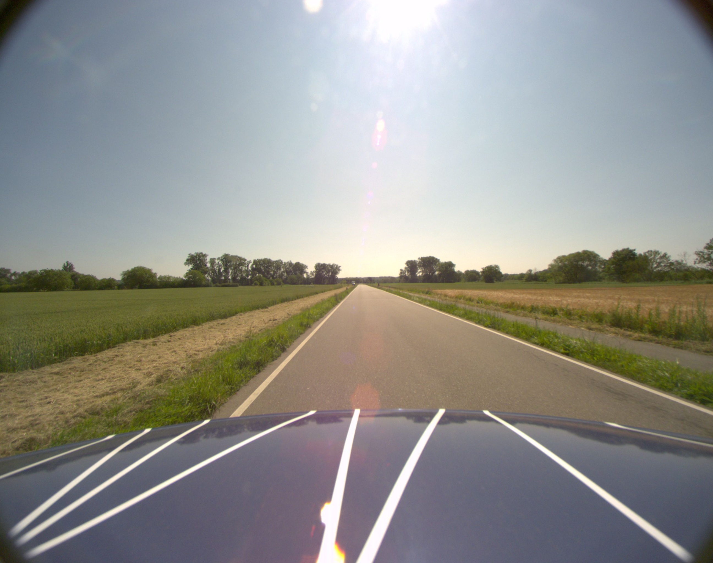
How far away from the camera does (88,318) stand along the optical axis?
1419cm

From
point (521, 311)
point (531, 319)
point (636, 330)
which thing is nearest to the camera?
point (636, 330)

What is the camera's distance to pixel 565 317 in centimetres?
1126

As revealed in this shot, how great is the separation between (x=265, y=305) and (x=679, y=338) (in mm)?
22235

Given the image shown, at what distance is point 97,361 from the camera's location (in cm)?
736

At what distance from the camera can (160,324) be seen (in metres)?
10.9

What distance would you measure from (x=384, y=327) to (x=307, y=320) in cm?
279

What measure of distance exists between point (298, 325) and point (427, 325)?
4.77 meters

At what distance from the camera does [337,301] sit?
19.6 metres

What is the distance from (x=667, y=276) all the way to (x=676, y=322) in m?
109

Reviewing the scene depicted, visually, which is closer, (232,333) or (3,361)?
(3,361)

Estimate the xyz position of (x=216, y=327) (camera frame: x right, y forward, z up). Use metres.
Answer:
(-7.10, 12.58, -2.18)

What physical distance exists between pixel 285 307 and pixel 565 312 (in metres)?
19.8

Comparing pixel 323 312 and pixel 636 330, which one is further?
pixel 323 312

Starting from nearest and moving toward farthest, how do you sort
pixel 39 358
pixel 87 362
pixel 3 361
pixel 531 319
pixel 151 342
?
1. pixel 3 361
2. pixel 39 358
3. pixel 87 362
4. pixel 151 342
5. pixel 531 319

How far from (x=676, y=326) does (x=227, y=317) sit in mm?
19095

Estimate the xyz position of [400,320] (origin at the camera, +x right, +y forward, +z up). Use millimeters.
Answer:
(1813, 10626, -1536)

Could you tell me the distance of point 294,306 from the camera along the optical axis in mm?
22505

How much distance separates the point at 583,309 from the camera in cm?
1237

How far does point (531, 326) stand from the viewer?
10372 mm

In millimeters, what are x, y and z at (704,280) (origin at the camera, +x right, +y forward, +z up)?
(86547, 62572, 883)

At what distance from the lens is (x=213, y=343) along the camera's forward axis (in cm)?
925

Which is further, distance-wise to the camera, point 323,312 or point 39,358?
point 323,312
